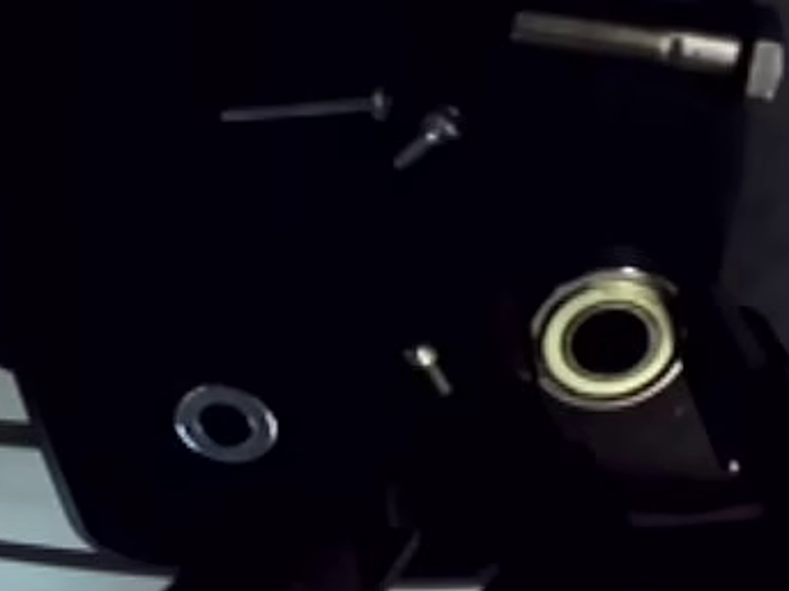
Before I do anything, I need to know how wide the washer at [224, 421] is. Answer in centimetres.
2.5

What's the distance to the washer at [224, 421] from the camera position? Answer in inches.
7.7

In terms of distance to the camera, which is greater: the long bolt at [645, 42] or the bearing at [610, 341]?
bearing

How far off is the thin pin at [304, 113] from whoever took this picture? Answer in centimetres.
15.8

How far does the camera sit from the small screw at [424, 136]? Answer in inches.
6.2

